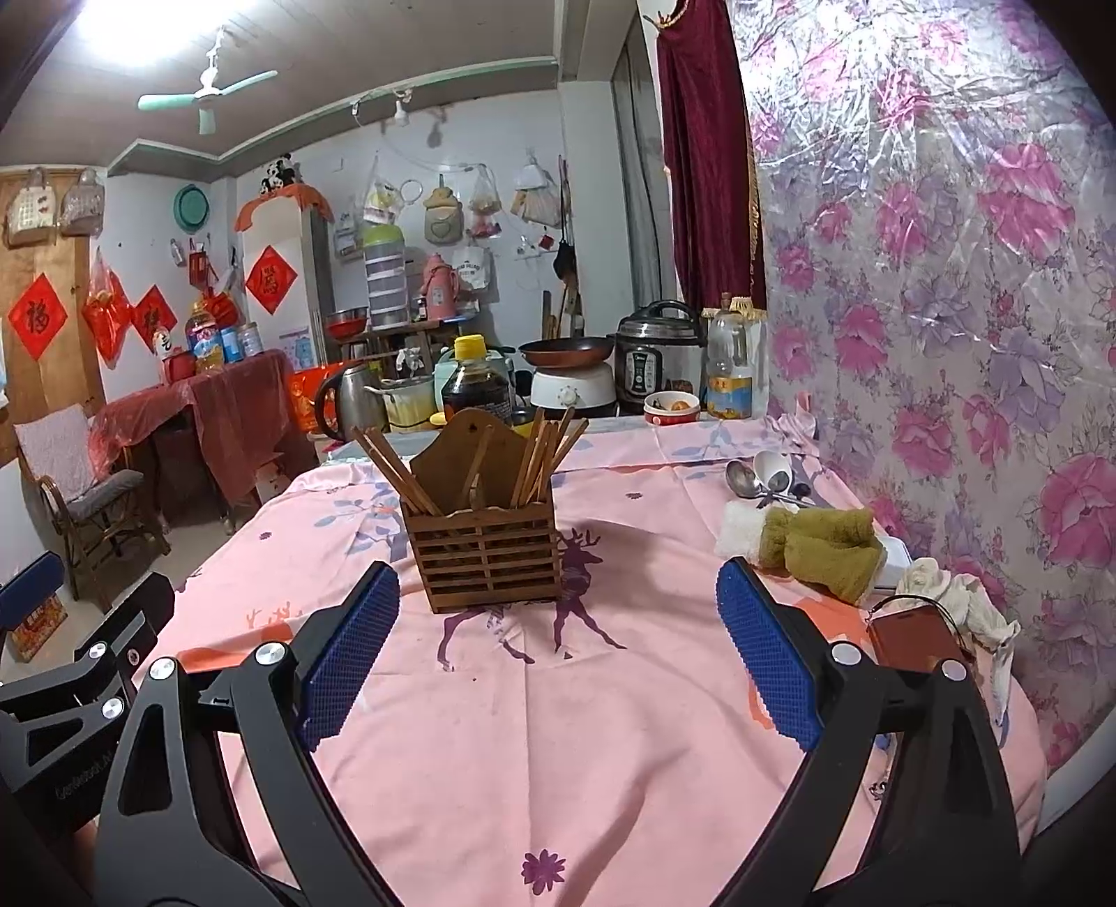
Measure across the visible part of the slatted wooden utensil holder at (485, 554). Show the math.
Actual size: about 20.2 cm
Edge pixels: (463, 410), (492, 604)
Size in the image = sqrt((492 - 463)^2 + (604 - 410)^2) = 196 px
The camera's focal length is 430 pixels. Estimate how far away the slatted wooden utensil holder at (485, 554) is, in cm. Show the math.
Distance from the camera = focal length * actual size / size in the image = 430 * 20.2 / 196 = 44.3 cm
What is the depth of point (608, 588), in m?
0.43
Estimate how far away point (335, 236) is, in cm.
229.4
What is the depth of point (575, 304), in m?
2.45
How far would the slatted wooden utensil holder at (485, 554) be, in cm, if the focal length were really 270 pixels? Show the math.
Distance from the camera = focal length * actual size / size in the image = 270 * 20.2 / 196 = 27.8 cm
